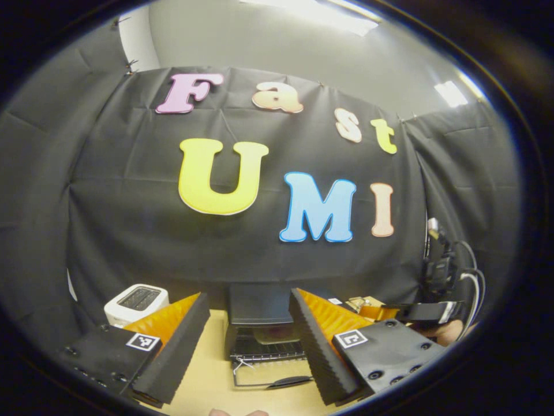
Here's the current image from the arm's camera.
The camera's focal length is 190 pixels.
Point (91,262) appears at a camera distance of 444 millimeters.
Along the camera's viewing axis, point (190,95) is 700 millimeters out.
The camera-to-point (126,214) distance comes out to 540 millimeters.
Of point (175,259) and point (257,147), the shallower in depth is point (175,259).
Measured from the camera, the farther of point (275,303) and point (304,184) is point (304,184).
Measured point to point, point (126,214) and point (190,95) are 731 millimeters apart.
